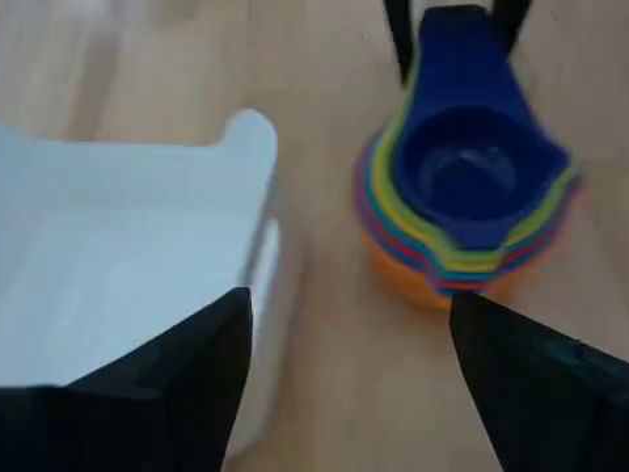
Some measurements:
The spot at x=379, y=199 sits 15.6 centimeters from the camera.
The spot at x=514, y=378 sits 7.8 centimeters from the camera.
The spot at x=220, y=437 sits 8.2 centimeters from the camera.
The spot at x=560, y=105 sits 23.8 centimeters from the camera.
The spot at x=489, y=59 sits 16.6 centimeters from the camera.
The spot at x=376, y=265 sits 20.2 centimeters from the camera.
